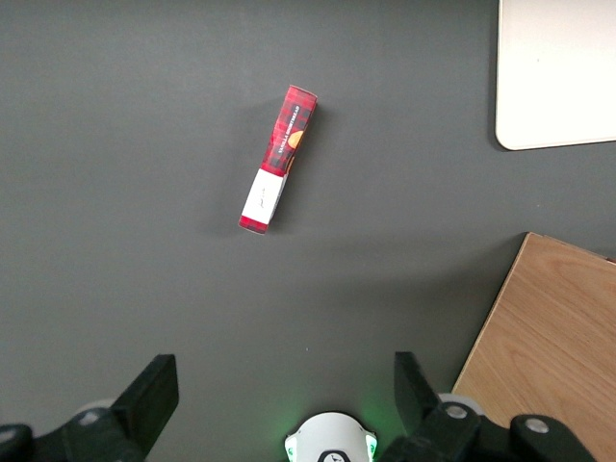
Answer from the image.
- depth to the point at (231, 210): 0.65 m
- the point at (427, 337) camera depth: 0.71 m
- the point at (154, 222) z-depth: 0.65 m
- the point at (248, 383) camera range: 0.74 m
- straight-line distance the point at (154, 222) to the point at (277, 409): 0.44 m
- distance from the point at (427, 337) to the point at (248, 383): 0.36 m
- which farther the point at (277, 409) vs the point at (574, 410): the point at (277, 409)
